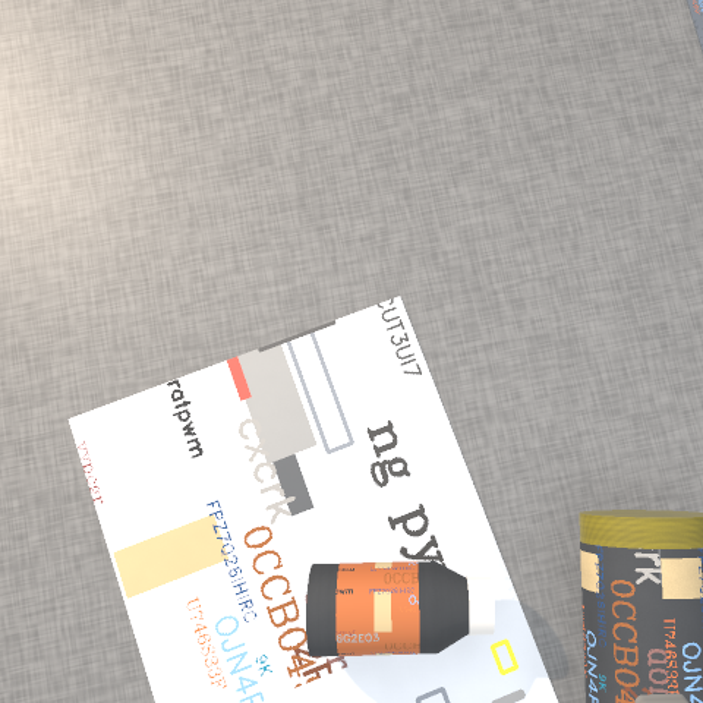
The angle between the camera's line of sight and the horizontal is 80 degrees.
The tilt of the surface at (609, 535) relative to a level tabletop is 48 degrees.
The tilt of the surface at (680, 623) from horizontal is 5 degrees.
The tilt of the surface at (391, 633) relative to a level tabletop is 22 degrees.
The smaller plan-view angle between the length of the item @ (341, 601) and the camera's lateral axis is 0 degrees.
